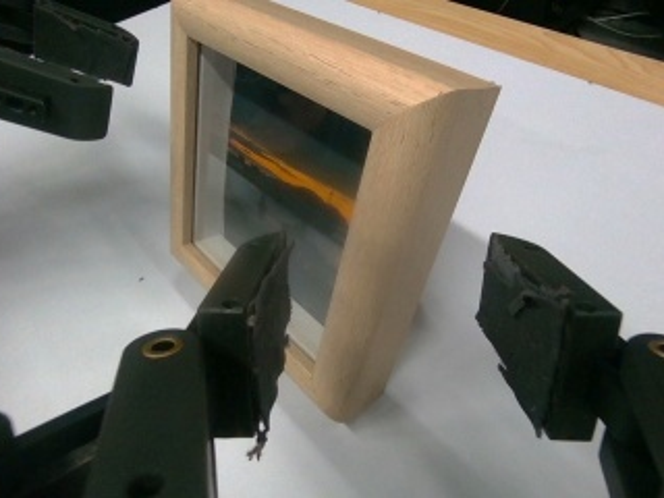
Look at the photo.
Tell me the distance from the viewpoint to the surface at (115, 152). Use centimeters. Around 30.6 cm.
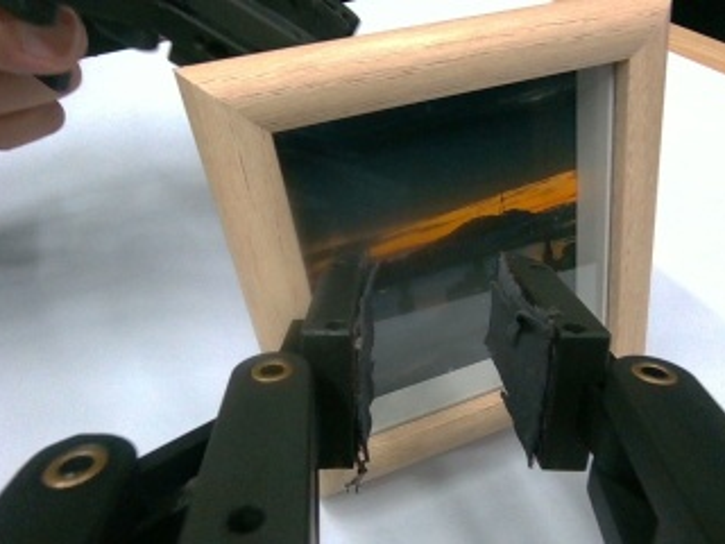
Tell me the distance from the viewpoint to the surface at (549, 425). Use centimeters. Around 7.8 cm.
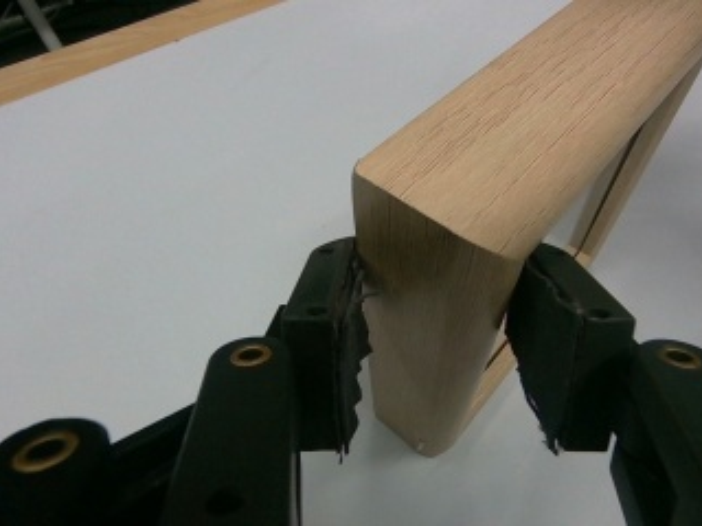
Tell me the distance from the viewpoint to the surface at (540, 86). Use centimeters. Around 9.3 cm.
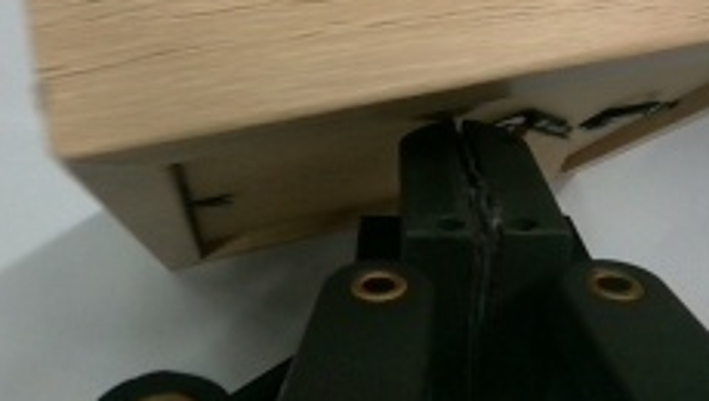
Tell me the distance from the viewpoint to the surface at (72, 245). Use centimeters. Around 17.9 cm.
